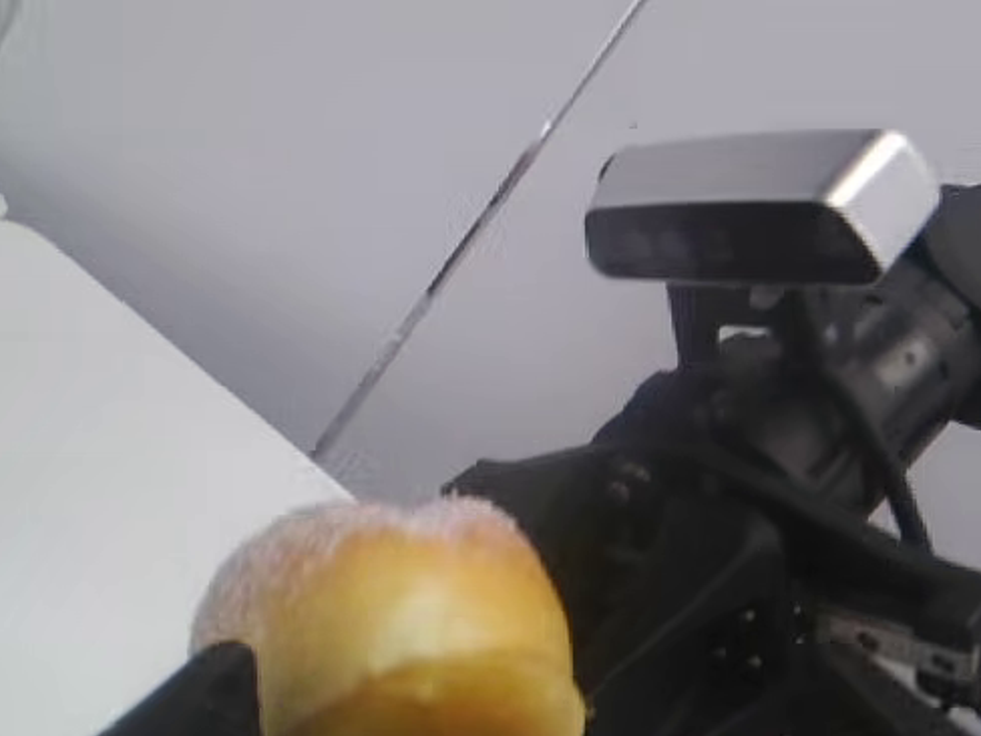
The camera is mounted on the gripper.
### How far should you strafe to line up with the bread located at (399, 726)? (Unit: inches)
For the bread located at (399, 726): 0.6 in left.

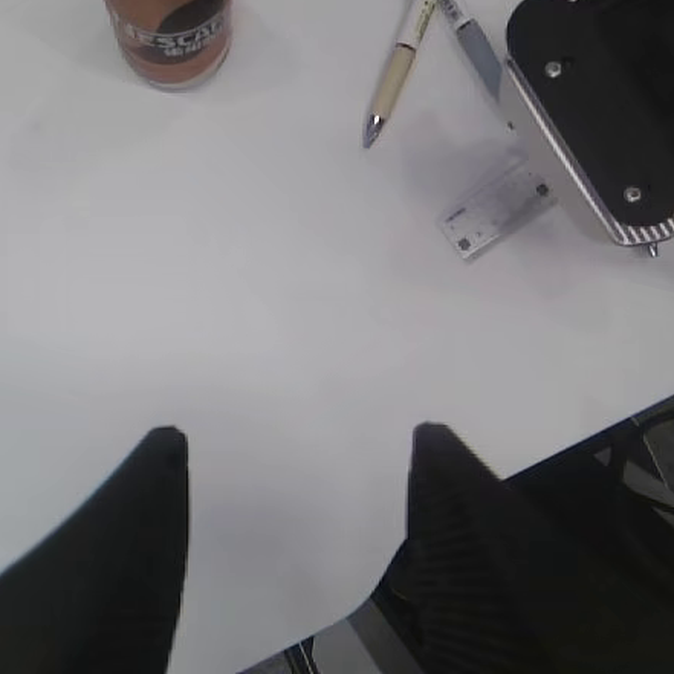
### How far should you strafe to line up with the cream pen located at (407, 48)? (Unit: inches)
For the cream pen located at (407, 48): 2.3 in right.

